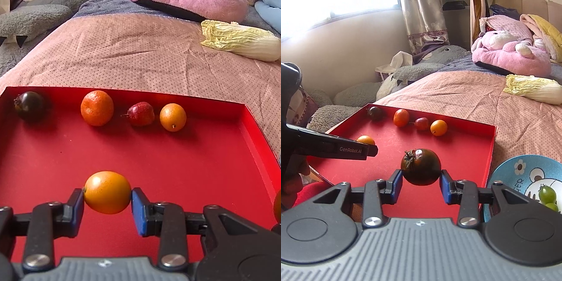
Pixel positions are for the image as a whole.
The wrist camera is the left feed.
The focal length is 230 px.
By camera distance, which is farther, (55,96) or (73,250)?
(55,96)

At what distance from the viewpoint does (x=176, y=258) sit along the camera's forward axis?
0.064 metres

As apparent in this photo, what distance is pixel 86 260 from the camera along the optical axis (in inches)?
2.38

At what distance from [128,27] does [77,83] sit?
23.4 centimetres

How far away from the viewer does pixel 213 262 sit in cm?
6.0

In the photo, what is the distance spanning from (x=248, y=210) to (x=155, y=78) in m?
0.249

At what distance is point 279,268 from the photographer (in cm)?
5.3

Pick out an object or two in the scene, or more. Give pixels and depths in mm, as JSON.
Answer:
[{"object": "mandarin", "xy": [97, 107], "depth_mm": 256}, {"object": "small orange fruit", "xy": [107, 192], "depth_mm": 139}, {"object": "small red fruit", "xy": [141, 114], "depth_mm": 272}, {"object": "red tray", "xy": [46, 160], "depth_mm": 230}]

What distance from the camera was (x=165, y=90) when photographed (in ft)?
1.164

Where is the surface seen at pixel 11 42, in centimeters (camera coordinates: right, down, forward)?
(-44.4, -35.0, 66.9)

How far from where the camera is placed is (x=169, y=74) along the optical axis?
1.270 feet

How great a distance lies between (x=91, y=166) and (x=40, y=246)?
17.2cm

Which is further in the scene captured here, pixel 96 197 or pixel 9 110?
pixel 9 110

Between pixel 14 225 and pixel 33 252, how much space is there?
33mm

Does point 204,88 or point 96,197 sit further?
point 204,88

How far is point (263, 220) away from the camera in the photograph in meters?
0.223

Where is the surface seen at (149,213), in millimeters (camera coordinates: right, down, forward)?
(5, 34, 107)

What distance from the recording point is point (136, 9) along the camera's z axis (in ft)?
1.926
